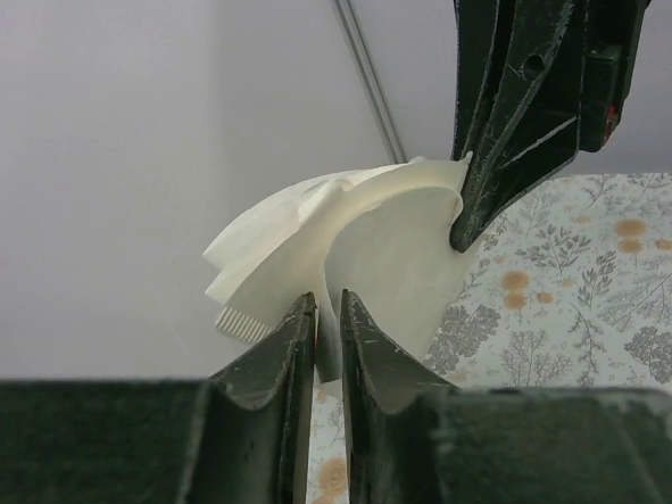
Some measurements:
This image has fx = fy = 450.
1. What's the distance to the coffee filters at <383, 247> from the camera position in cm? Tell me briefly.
Maybe 16.9 centimetres.
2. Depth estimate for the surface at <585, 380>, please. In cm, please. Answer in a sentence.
Its depth is about 50.2 centimetres.
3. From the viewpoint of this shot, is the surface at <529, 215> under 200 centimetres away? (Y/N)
Y.
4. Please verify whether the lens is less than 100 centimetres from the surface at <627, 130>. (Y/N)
Y.
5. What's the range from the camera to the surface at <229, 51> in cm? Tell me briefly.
Estimated at 67.2 centimetres.
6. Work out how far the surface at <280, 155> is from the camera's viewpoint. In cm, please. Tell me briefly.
Approximately 76.5 centimetres.
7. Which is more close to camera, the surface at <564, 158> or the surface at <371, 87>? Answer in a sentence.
The surface at <564, 158> is closest.
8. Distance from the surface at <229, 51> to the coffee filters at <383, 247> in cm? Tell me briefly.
Somewhere around 61.6 centimetres.
